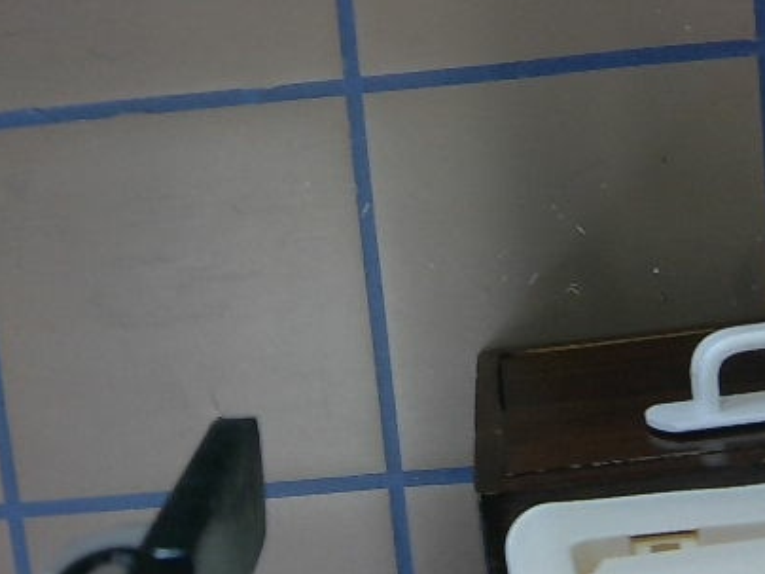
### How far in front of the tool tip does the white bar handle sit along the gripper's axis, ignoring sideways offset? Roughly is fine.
18 centimetres.

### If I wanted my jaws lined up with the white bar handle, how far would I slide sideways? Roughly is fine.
Right: 8 centimetres.

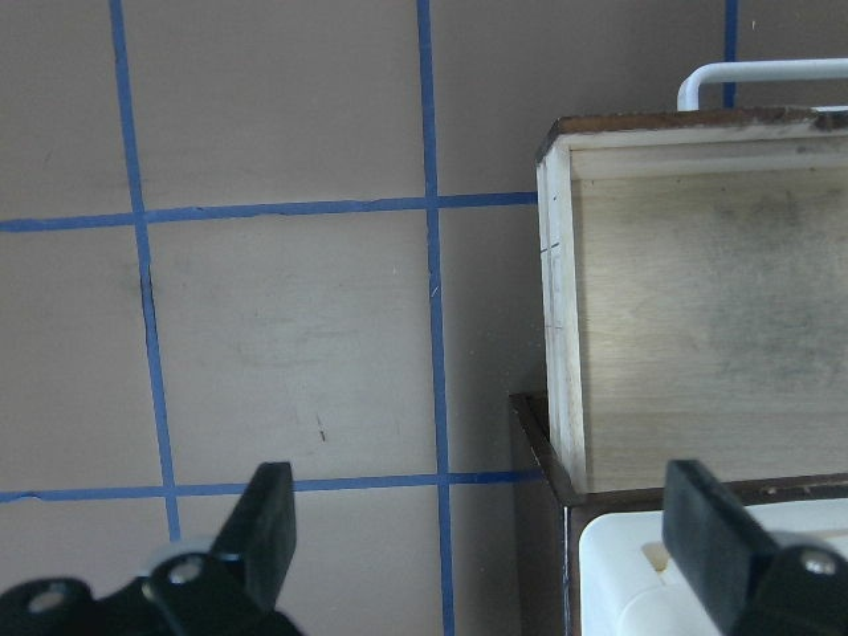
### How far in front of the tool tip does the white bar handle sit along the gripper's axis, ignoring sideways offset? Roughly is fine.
24 centimetres.

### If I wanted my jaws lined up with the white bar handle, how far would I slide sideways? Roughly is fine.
Right: 19 centimetres.

